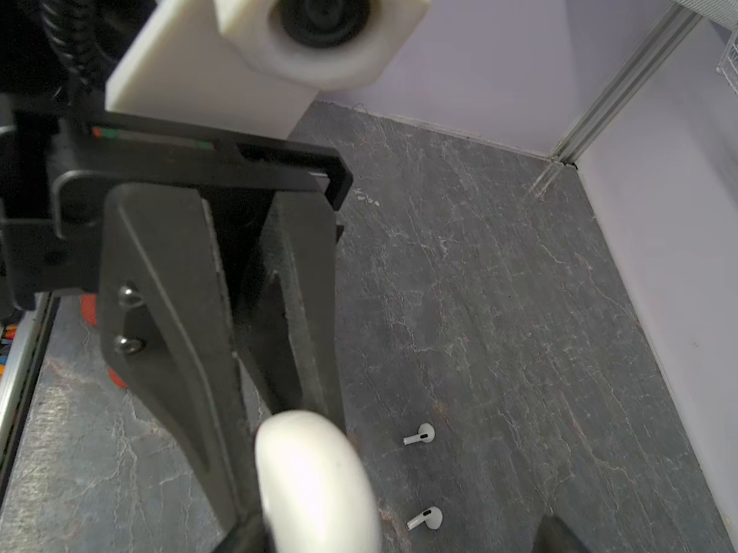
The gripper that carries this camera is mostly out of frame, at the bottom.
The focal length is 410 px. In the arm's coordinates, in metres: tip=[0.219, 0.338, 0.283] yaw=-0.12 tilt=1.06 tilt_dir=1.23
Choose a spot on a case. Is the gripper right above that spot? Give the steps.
Case: pixel (315, 525)
Spot straight below the gripper: (394, 539)
Error right in the picture ≈ -0.019 m
Error up in the picture ≈ 0.002 m
Picture right, in the arm's axes = (cos(yaw), sin(yaw)) = (cos(-0.12), sin(-0.12)) = (0.993, -0.120)
Picture up, in the arm's axes = (-sin(yaw), cos(yaw)) = (0.120, 0.993)
Move = error right * picture right + error up * picture up = -0.019 * (0.993, -0.120) + 0.002 * (0.120, 0.993) = (-0.019, 0.004) m
New position = tip + move = (0.219, 0.338) + (-0.019, 0.004) = (0.200, 0.342) m
Length of the move = sqrt((-0.019)^2 + 0.004^2) = 0.019 m
Lined up (within 0.02 m)? 0.019 < 0.02, so yes
